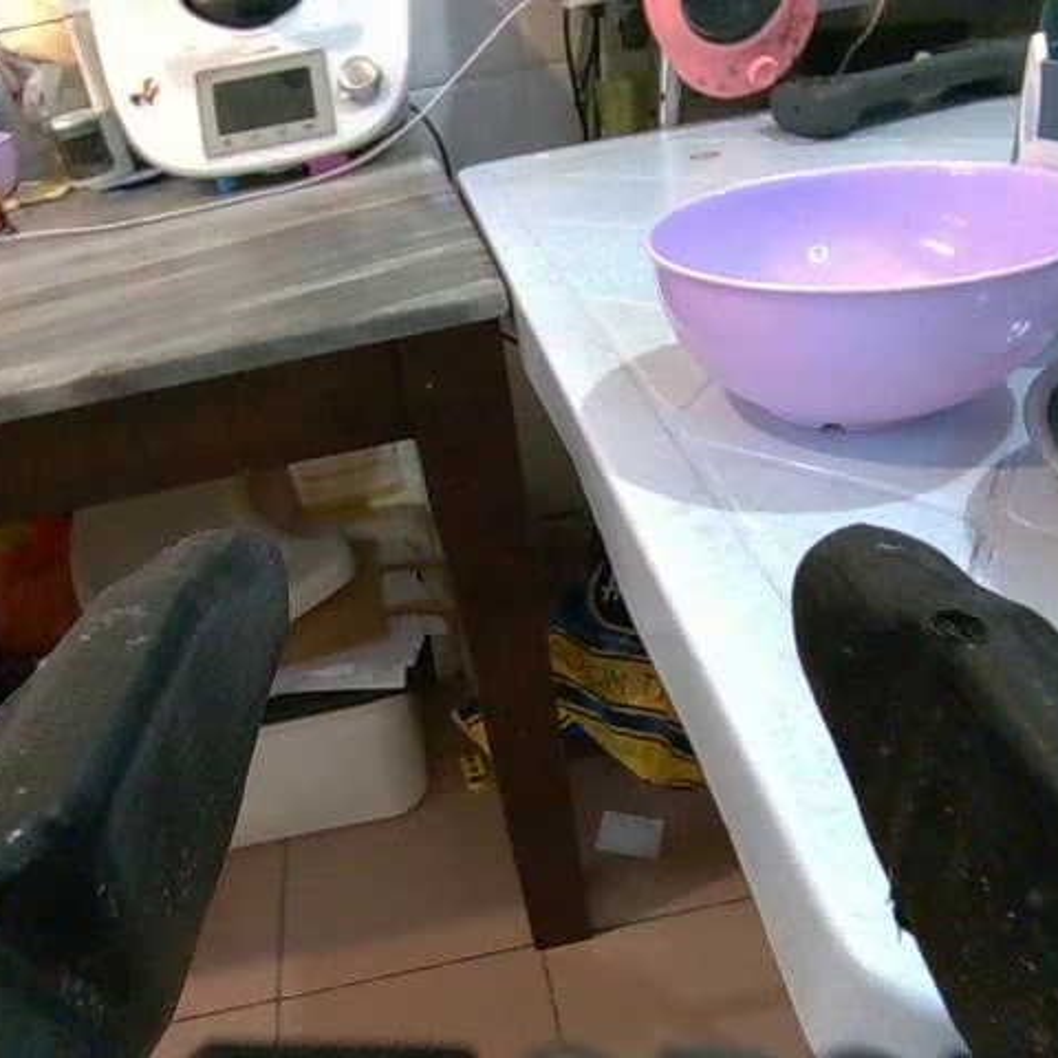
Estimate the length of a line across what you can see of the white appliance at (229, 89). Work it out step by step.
Physical size ≈ 26.3 cm
Opposite edges: (109, 89), (406, 89)
Size in the image = 406 − 109 = 297 px
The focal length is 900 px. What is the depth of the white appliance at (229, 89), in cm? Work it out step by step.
Distance = focal length × physical size ÷ size in the image = 900 × 26.3 ÷ 297 = 79.7 cm
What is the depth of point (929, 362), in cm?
25.4
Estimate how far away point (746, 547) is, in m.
0.26
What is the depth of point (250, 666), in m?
0.09
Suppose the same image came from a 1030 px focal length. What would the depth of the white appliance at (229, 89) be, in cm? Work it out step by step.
Distance = focal length × physical size ÷ size in the image = 1030 × 26.3 ÷ 297 = 91.2 cm
